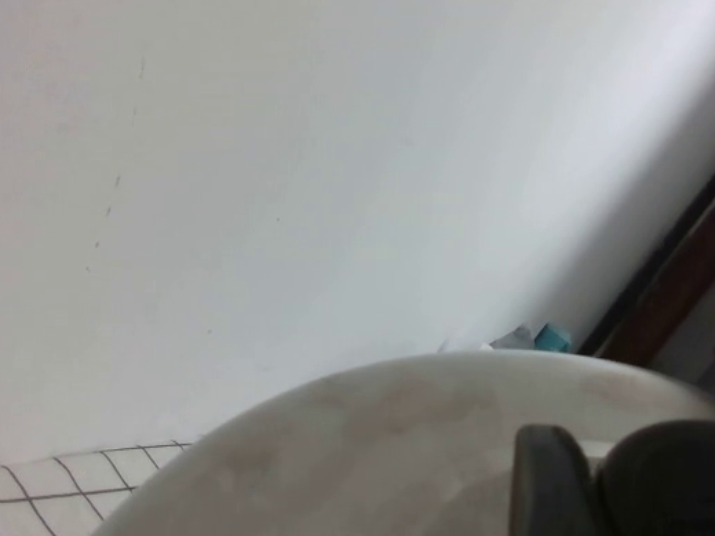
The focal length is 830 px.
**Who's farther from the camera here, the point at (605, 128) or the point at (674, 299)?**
point at (674, 299)

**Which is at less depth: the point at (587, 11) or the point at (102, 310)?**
point at (102, 310)

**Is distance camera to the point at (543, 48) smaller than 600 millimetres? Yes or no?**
no

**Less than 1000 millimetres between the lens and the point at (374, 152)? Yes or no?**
yes

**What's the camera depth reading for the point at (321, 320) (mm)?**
801

